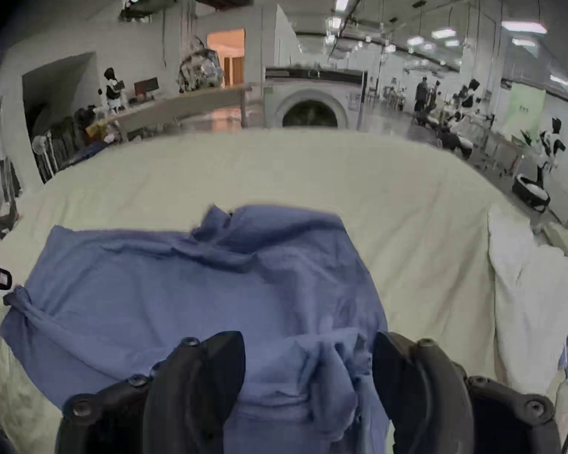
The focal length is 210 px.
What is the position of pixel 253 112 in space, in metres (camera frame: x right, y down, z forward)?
(-0.205, -0.721, 1.204)

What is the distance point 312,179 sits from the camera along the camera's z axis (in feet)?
1.302

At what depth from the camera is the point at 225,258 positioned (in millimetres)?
232

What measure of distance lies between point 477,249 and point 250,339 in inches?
14.16

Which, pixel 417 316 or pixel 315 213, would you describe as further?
pixel 315 213

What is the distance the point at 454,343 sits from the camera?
145 mm

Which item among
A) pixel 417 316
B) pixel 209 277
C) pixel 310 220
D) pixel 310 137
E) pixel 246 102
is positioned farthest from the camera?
pixel 246 102

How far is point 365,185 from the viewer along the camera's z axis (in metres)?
0.386

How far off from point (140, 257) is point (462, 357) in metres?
0.414

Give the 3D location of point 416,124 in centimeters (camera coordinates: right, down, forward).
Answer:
(385.0, -319.3, 497.5)

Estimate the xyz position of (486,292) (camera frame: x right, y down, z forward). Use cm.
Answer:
(26.9, 8.4, 18.0)

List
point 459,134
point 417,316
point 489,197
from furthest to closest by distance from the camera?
point 459,134 → point 489,197 → point 417,316

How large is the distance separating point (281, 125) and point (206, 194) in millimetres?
1063

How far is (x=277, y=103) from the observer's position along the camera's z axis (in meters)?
1.149

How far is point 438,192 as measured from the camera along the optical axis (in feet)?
1.239

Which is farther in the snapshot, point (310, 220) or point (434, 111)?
point (434, 111)

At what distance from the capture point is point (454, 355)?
0.135m

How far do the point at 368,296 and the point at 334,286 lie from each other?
0.037 metres

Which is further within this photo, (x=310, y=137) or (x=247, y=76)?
(x=247, y=76)

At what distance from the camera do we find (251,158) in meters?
0.491

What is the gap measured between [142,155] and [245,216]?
0.620 m

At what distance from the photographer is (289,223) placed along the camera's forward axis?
0.249 metres

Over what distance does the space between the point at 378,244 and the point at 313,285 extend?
12.0cm
